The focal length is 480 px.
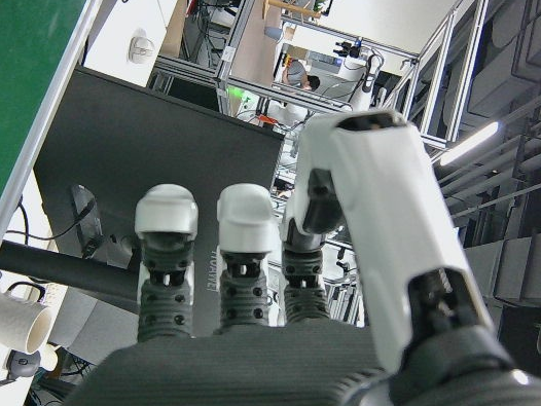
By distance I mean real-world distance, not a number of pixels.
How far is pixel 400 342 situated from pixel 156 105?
0.45m

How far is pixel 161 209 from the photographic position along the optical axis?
17.8cm

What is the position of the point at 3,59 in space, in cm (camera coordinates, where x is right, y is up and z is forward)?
(-12.3, 6.6, 21.8)

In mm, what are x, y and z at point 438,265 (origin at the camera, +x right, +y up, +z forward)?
(32, -12, 91)

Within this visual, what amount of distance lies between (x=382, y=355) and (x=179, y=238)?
4.28 inches

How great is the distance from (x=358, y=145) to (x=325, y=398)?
0.06m

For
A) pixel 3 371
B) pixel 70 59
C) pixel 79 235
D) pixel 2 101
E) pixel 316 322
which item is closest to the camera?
pixel 316 322

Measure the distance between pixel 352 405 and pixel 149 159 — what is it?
49.5cm

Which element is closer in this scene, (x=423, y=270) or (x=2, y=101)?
(x=423, y=270)

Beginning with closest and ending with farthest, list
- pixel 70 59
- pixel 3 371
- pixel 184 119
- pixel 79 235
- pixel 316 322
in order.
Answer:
pixel 316 322 < pixel 70 59 < pixel 184 119 < pixel 79 235 < pixel 3 371

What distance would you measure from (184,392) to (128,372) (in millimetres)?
15

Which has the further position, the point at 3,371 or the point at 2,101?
the point at 3,371

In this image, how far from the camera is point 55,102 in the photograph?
27.8 cm

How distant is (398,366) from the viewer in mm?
91

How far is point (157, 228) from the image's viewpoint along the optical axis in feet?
0.59

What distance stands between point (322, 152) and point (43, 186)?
0.62 m

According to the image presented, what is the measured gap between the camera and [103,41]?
36.79 inches

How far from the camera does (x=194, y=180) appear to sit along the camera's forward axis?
0.56 meters

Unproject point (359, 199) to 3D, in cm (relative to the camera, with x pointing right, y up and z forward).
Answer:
(1.9, 0.1, 10.5)

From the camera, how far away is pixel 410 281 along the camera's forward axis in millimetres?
92

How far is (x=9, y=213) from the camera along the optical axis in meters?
0.27

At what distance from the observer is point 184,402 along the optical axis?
0.307 ft

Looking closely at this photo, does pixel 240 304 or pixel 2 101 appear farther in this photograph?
pixel 2 101
